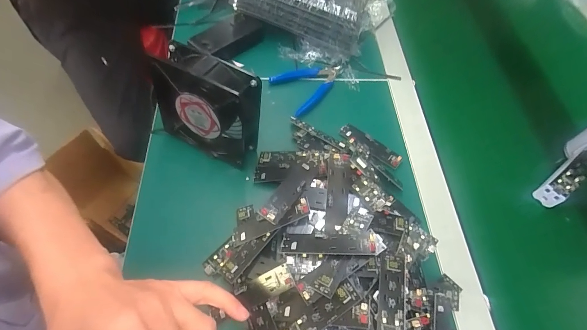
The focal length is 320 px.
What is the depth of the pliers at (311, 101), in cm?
48.6
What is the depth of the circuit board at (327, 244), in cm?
31.0
